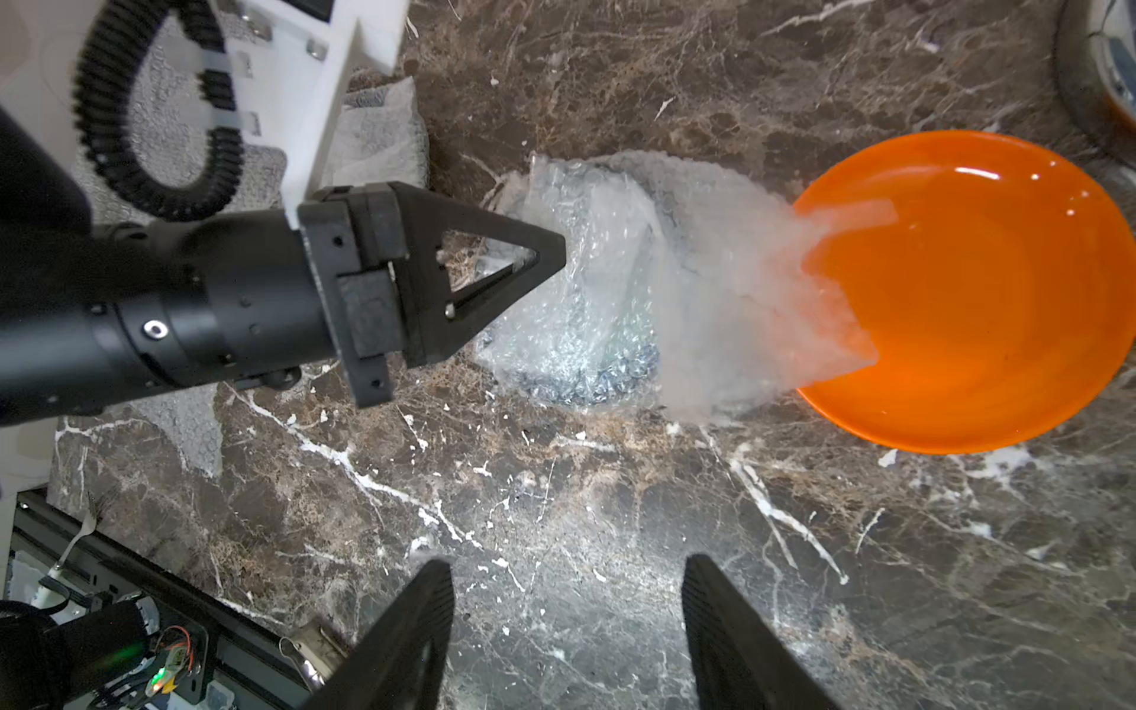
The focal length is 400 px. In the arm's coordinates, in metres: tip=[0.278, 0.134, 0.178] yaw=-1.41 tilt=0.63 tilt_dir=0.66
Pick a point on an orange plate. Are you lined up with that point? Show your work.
Orange plate: pixel (991, 289)
Where the gripper would land if lowered straight down: (655, 460)
Offset right in the image ≈ 0.171 m
Offset up in the image ≈ 0.091 m
Image right, in the arm's axes = (cos(yaw), sin(yaw)) = (cos(-1.41), sin(-1.41)) = (0.160, -0.987)
Image up, in the arm's axes = (-sin(yaw), cos(yaw)) = (0.987, 0.160)
Move = offset right × image right + offset up × image up = 0.171 × (0.160, -0.987) + 0.091 × (0.987, 0.160) = (0.117, -0.154) m
New position = tip + move = (0.278, 0.134) + (0.117, -0.154) = (0.395, -0.020) m
Distance to move = √(0.117² + (-0.154)²) = 0.193 m
Lined up (within 0.02 m)? 0.193 ≥ 0.02, so no
